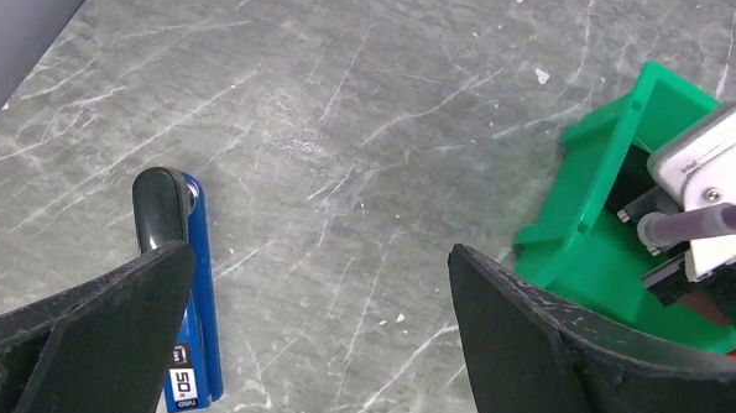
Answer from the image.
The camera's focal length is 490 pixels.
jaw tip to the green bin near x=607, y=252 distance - 28.5 cm
